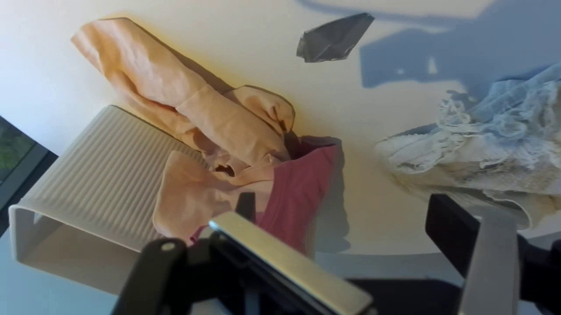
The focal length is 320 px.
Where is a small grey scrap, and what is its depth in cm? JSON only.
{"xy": [335, 38], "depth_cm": 28.7}
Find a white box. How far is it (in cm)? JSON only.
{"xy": [101, 175], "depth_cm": 36.6}
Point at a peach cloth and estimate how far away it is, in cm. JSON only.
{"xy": [228, 117], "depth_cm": 32.8}
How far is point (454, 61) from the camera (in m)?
0.28
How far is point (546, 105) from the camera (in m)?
0.26
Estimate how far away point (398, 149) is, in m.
0.34
